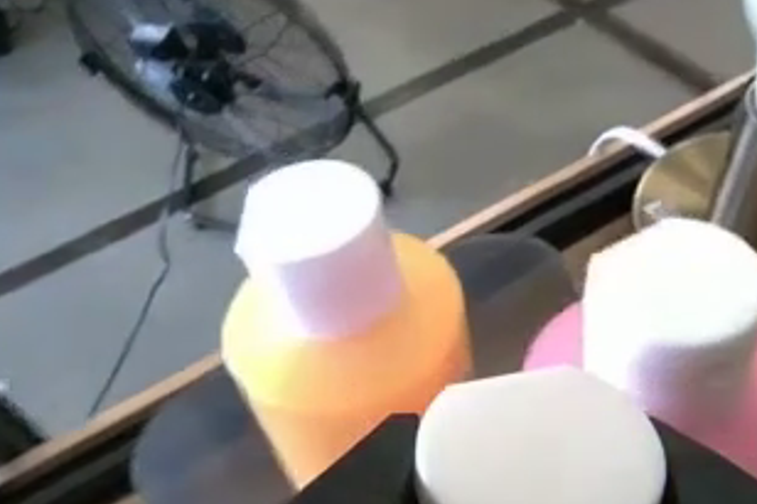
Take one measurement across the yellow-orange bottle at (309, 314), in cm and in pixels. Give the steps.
Physical size ≈ 4.8 cm
Edges: (227, 366), (423, 244)
Size in pixels = √((423 − 227)² + (366 − 244)²) = 231 px
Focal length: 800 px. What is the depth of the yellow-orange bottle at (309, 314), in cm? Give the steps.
Depth = focal length × physical size / size in pixels = 800 × 4.8 / 231 = 16.6 cm
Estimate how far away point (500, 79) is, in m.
1.90
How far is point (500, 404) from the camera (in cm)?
9.0
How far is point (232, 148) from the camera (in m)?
1.58
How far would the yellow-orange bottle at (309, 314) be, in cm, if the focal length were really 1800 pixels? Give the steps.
Depth = focal length × physical size / size in pixels = 1800 × 4.8 / 231 = 37.4 cm
